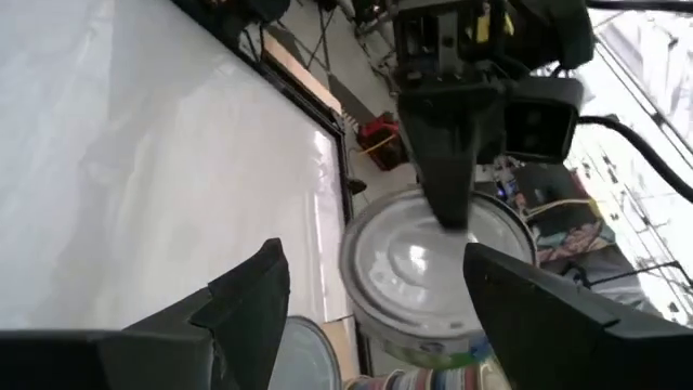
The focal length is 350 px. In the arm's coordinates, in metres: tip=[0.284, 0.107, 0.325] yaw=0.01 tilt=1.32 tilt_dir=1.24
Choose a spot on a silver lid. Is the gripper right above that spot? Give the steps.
Silver lid: pixel (401, 260)
Spot straight below the gripper: below the picture
Gap right in the picture ~ 0.039 m
Gap up in the picture ~ 0.028 m
Picture right, in the arm's axes = (cos(yaw), sin(yaw)) = (cos(0.01), sin(0.01)) = (1.000, 0.010)
Picture up, in the arm's axes = (-sin(yaw), cos(yaw)) = (-0.010, 1.000)
Move = gap right * picture right + gap up * picture up = 0.039 * (1.000, 0.010) + 0.028 * (-0.010, 1.000) = (0.039, 0.028) m
Goal = tip + move = (0.284, 0.107) + (0.039, 0.028) = (0.323, 0.135) m
Distance to move = sqrt(0.039**2 + 0.028**2) = 0.048 m
Lined up (within 0.02 m)? 0.048 >= 0.02, so no
